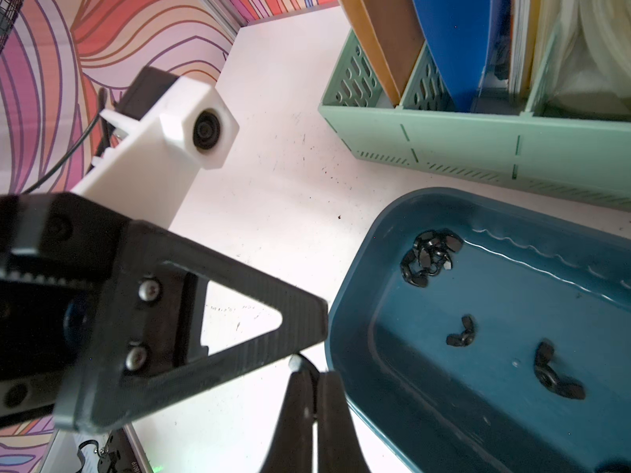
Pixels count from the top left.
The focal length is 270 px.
(1) How far from the spot at (322, 71) is the spot at (521, 229)? Report lengths in centimetres. Format: JSON
Solution: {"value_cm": 34.3}
(2) Report the depth value at the spot at (34, 451). Report lengths in centimetres. Format: JSON
Solution: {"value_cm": 51.0}
(3) Let me know the depth of the spot at (274, 419). Report lengths in centimetres. Format: JSON
Solution: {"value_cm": 29.6}
(4) Which sits further from the lens, the spot at (374, 398) or the mint-green file holder at (568, 151)? Format: JSON
Solution: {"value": "spot at (374, 398)"}
(5) Which is the more distant of the spot at (396, 419) and the spot at (95, 21)? Format: JSON
Solution: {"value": "spot at (95, 21)"}
(6) Camera distance of the spot at (521, 229)? Report lengths in centimetres. Format: JSON
Solution: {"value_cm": 17.7}
(7) Give an estimate of the distance between the mint-green file holder at (568, 151) and the spot at (34, 451). Report lengths in centimetres. Format: JSON
Solution: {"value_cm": 88.2}
